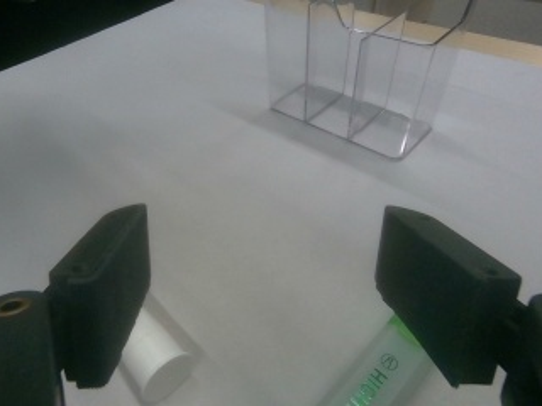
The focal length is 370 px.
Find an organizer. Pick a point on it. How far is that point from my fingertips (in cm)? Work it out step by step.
Where the fingertips would meet: pixel (258, 224), depth ≈ 11.2 cm
Organizer: pixel (361, 53), depth ≈ 23.3 cm
Forward = object depth - fingertip depth = 23.3 - 11.2 = 12.1 cm
Right of the fingertips ≈ 7.5 cm
Down from the fingertips ≈ -10.2 cm
Straight-line distance = sqrt(forward^2 + right^2 + down^2) = sqrt(12.1^2 + 7.5^2 + (-10.2)^2) = 17.5 cm
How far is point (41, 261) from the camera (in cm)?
23.7
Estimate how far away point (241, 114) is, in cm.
33.2
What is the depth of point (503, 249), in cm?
20.8
